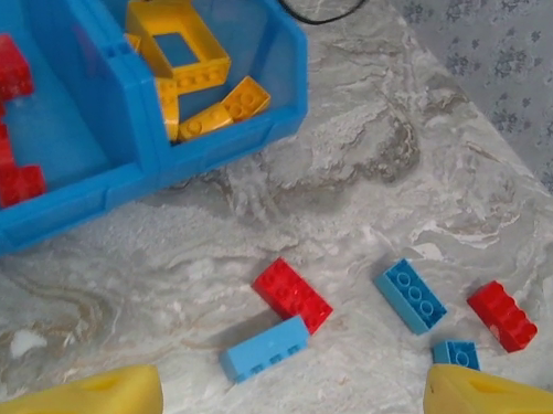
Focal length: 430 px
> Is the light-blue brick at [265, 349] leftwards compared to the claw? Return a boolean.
True
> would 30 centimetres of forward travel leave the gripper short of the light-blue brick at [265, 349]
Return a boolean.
False
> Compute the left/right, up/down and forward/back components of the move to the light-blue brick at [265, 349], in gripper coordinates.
1.9 centimetres to the left, 14.5 centimetres down, 17.6 centimetres forward
